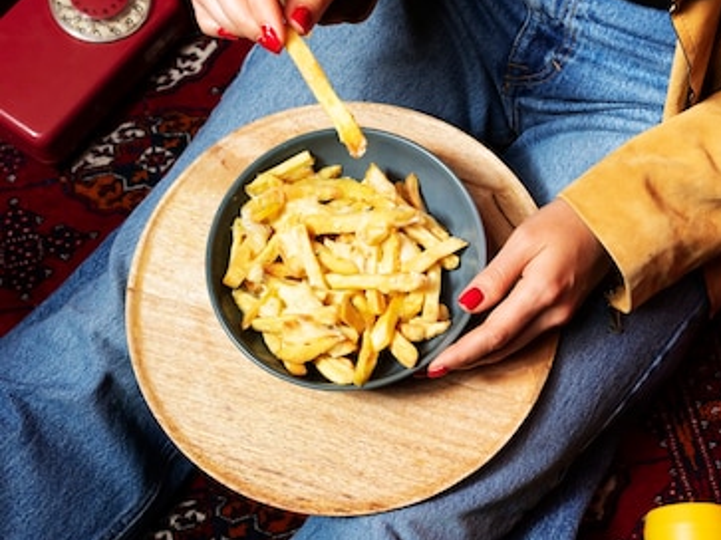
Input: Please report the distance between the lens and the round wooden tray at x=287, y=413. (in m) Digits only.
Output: 1.17
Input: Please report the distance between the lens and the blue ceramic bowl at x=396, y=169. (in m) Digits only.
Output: 1.20
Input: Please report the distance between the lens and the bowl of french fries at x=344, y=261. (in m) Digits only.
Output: 1.15
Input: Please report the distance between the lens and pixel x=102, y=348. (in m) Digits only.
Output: 1.28
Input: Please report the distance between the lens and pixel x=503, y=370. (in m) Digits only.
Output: 1.18
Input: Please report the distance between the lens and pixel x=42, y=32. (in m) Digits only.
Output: 1.51
